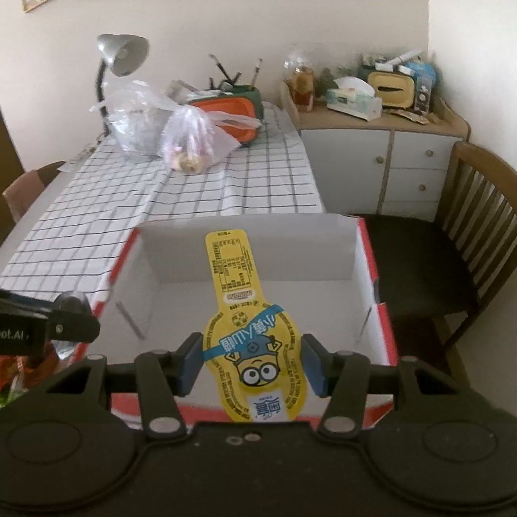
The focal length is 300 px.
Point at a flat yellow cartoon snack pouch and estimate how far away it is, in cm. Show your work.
Location: (248, 330)
Opposite edges: (204, 332), (292, 321)
Apparent size = √((292 - 204)² + (332 - 321)²) = 89 px
Real size ≈ 4.3 cm
Distance = focal length · real size / apparent size = 300 · 4.3 / 89 = 14.5 cm
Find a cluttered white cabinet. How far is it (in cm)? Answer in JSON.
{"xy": [379, 159], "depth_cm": 81.0}
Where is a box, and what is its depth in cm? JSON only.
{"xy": [383, 334], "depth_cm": 22.1}
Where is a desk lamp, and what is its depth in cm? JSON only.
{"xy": [117, 60], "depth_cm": 59.5}
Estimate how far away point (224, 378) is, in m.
0.133
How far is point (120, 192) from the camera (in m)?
0.627
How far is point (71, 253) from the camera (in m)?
0.492
